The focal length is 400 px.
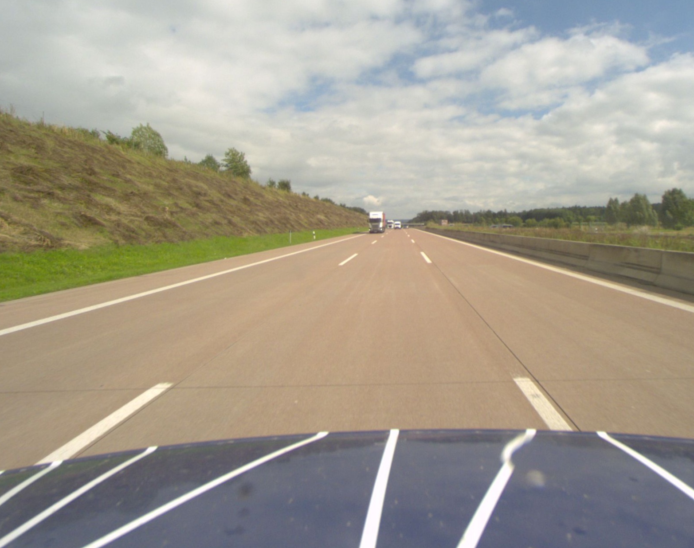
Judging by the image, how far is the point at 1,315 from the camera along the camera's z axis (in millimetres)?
9595

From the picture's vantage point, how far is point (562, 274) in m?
11.6

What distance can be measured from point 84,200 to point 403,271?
19.5m

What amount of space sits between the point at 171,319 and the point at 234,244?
82.3ft

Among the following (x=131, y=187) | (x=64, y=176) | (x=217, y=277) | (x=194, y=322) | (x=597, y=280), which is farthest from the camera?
(x=131, y=187)

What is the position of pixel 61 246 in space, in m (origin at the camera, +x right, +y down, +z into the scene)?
(-11.88, -1.29, 18.74)

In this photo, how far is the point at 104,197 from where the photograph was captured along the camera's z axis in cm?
2660

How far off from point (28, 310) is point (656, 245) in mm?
15029

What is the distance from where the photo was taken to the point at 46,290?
13350mm

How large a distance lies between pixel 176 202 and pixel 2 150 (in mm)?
11687

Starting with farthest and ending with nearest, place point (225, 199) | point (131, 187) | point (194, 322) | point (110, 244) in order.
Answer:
1. point (225, 199)
2. point (131, 187)
3. point (110, 244)
4. point (194, 322)

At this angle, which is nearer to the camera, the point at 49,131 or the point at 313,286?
the point at 313,286

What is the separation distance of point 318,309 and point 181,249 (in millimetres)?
19649

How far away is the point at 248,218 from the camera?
1731 inches

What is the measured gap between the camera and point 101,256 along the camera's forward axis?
65.3ft

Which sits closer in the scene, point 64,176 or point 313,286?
point 313,286

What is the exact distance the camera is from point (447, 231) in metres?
50.5

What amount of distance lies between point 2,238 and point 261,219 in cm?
3255

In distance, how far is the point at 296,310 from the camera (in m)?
8.46

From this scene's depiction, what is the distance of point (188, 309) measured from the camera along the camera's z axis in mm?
9081

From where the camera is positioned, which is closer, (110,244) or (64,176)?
(110,244)

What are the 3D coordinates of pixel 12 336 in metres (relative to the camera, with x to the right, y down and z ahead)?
(-5.40, 0.96, 7.54)

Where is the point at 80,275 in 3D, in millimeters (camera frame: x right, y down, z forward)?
(-9993, -45, 16942)
